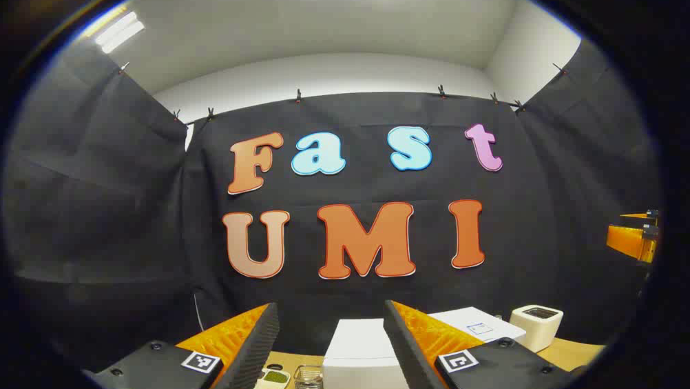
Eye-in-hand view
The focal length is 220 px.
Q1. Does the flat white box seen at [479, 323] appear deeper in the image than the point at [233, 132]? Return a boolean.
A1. False

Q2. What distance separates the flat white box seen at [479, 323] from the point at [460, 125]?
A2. 97.7 centimetres

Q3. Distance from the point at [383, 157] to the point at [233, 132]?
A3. 80.1 centimetres

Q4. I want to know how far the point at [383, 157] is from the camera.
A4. 91.1 centimetres

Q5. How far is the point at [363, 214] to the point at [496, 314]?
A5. 71.7 centimetres

